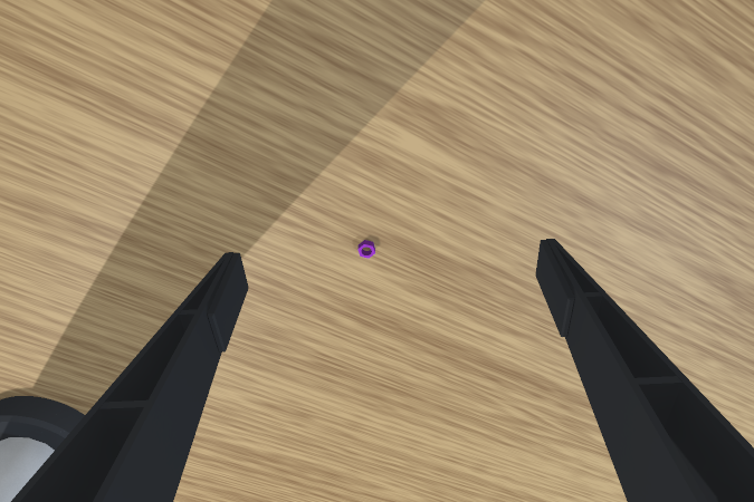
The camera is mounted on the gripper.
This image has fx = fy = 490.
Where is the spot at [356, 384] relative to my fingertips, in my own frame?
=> 2.7cm left, 20.6cm down, 11.9cm forward
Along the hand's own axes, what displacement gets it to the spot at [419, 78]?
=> 1.6cm right, 2.4cm up, 12.3cm forward
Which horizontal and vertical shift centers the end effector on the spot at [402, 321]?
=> 0.7cm right, 14.4cm down
